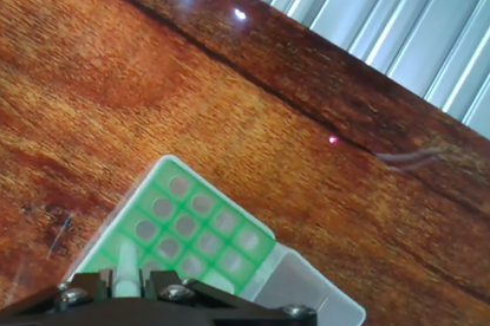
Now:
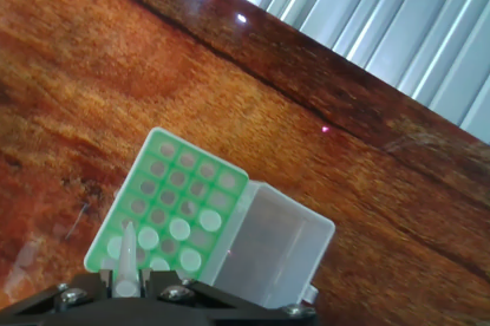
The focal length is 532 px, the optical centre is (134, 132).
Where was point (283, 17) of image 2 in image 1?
[291, 12]
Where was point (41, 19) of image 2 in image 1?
[0, 11]
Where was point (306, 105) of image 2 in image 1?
[317, 118]
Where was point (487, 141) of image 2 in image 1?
out of view
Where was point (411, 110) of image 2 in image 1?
[442, 125]
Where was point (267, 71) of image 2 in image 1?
[271, 77]
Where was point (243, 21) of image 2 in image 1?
[243, 17]
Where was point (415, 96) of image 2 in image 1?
[445, 109]
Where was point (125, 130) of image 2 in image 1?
[100, 147]
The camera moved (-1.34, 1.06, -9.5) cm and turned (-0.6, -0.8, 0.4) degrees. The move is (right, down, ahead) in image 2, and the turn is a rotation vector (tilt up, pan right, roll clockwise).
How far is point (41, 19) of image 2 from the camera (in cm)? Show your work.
Match in image 1: (0, 11)
Lens distortion: small
Without the rotation = (0, 11) rotated by (0.6, 0.8, -0.4) degrees = (7, 6)
Disparity in x = 7 − 41 = -34 px
Pixels from centre = 7 − 134 = -127 px
Depth = (focal length × move right − pixels from centre × move ahead) ÷ disparity = (532 × (-1.34) − (-127) × (-9.5)) ÷ (-34) = (-712.88 − 1206.5) ÷ (-34) = -1919.38 ÷ (-34) = 56.5 cm
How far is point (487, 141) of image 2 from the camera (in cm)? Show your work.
Match in image 1: out of view, so can't triangulate
Estimated depth ≈ 56.6 cm
